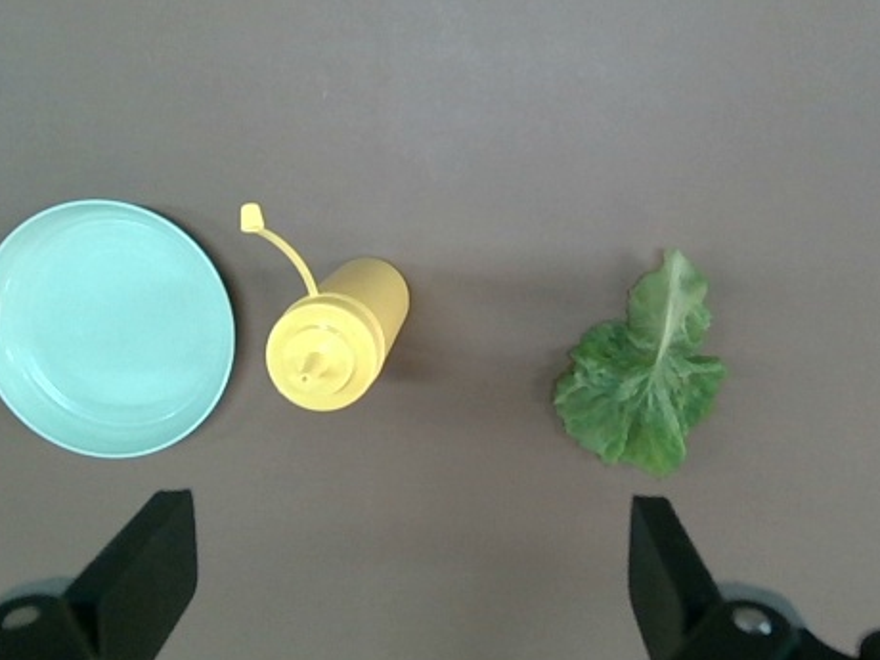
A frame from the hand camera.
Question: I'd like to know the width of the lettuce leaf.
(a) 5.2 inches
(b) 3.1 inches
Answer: a

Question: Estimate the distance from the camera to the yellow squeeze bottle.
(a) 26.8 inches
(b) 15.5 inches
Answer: b

